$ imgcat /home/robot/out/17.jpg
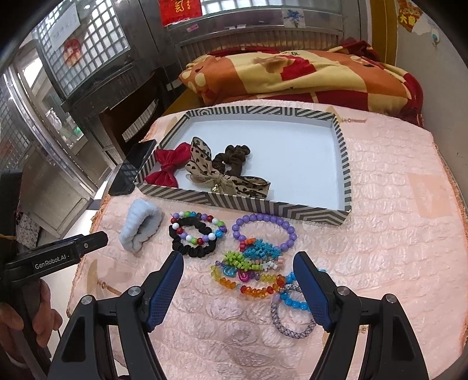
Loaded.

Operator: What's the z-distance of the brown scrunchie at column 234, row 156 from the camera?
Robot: 10.3 inches
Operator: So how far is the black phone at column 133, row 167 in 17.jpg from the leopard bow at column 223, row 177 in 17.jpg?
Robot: 8.9 inches
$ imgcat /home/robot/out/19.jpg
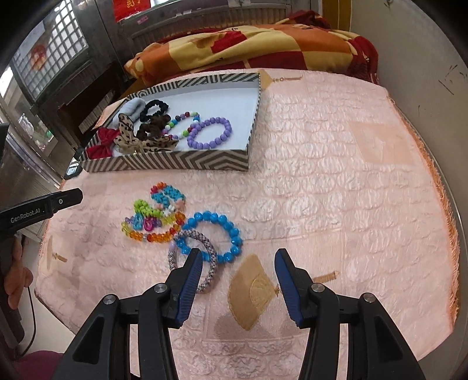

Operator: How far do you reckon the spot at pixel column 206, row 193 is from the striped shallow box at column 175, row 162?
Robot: 2.3 inches
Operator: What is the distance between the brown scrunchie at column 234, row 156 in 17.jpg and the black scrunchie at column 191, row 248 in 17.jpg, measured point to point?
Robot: 5.7 inches
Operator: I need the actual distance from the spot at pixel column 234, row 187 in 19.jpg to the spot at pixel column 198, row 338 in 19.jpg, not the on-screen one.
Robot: 6.5 inches
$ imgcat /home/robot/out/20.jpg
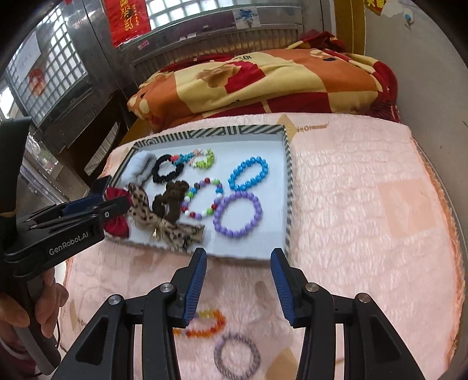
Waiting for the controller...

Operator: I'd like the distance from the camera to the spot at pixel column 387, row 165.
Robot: 9.4 inches
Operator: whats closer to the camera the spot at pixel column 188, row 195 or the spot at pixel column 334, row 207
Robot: The spot at pixel column 334, row 207
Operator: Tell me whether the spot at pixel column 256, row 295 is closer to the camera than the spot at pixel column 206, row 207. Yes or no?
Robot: Yes
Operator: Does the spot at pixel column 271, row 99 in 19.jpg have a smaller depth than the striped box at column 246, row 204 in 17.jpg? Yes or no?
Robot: No
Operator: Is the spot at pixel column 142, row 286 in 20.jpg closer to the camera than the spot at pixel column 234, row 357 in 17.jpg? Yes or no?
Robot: No
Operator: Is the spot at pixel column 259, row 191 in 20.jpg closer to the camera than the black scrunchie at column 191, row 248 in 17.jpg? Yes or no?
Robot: No
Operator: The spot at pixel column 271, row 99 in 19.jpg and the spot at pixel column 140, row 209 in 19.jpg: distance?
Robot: 11.2 inches
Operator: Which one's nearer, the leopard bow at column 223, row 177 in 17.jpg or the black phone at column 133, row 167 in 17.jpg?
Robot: The leopard bow
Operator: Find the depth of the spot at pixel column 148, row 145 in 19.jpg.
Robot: 9.2 inches
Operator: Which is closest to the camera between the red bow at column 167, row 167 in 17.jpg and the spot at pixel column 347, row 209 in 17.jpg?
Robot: The spot at pixel column 347, row 209 in 17.jpg
